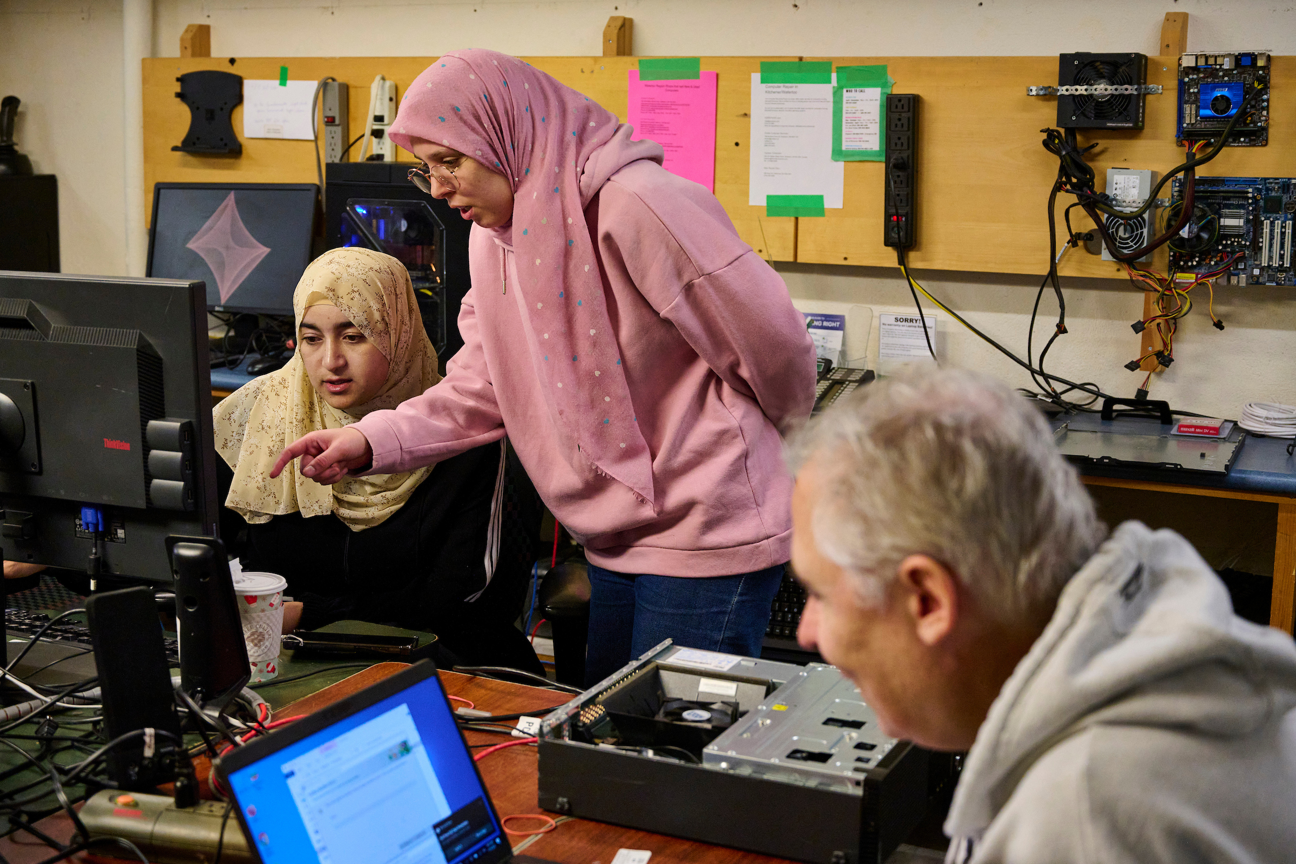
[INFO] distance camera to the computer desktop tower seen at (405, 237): 3.76 m
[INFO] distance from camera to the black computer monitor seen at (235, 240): 4.04 m
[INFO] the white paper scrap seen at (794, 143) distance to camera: 3.63 m
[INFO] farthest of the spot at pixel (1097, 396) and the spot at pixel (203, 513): The spot at pixel (1097, 396)
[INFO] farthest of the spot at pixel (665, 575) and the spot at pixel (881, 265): The spot at pixel (881, 265)
